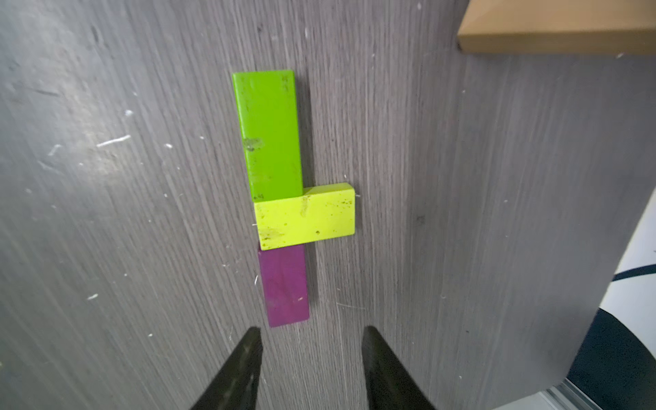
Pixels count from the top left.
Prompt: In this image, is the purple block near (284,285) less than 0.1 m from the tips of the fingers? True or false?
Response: True

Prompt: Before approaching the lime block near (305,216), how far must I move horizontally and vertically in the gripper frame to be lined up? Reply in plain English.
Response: In the gripper's own frame, pointing the fingers straight at the lime block near (305,216) calls for a shift of 0.008 m to the left and 0.022 m up.

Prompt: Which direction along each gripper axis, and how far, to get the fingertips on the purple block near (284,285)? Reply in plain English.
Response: Go 0.023 m to the left, 0.022 m down and 0.050 m forward.

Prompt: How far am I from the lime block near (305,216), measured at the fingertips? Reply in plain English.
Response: 0.061 m.

